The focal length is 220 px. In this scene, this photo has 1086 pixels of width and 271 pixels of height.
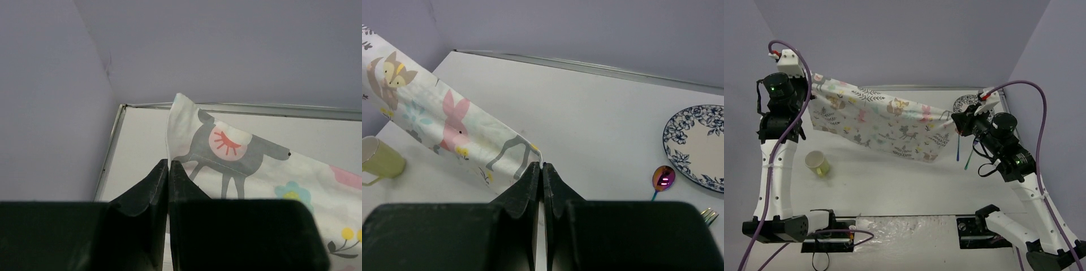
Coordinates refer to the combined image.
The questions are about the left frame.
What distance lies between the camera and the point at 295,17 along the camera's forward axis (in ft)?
1.438

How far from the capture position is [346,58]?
505 millimetres

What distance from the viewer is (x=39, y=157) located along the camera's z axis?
0.386 m

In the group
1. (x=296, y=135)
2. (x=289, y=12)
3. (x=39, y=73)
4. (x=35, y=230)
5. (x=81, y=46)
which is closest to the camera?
(x=35, y=230)

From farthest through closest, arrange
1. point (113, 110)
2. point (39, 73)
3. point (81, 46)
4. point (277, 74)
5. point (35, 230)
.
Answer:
point (113, 110) > point (277, 74) > point (81, 46) > point (39, 73) > point (35, 230)

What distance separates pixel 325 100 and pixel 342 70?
0.116 metres

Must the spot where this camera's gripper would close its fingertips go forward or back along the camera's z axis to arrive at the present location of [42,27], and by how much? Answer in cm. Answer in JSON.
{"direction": "forward", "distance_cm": 22.2}

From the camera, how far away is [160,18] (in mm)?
474

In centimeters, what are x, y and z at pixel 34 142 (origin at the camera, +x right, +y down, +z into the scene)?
(-24.5, 0.6, 37.1)

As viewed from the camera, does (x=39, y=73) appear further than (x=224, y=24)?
No

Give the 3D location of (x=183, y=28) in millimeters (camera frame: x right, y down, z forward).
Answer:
(11, -247, 489)

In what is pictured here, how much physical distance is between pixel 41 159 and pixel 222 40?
0.449 meters

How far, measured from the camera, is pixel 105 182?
1.924 ft

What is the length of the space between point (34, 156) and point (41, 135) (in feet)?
0.127

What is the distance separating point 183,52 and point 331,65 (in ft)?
1.183

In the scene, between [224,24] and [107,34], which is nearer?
[224,24]

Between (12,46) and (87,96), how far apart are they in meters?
0.220

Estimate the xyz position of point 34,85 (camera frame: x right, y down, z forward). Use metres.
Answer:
(-0.240, -0.089, 0.364)

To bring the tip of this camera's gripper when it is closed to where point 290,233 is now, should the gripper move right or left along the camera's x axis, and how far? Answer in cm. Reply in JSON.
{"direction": "right", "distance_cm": 2.1}

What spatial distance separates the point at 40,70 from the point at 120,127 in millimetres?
323

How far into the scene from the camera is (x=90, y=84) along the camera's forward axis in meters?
0.541

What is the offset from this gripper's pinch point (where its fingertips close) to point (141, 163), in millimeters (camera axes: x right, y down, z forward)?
(-96, 50, 456)

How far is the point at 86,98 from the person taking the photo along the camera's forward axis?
0.526m

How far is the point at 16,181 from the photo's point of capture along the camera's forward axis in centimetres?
33.9

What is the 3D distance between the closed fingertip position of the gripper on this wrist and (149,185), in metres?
0.053

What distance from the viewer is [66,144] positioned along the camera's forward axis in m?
0.462
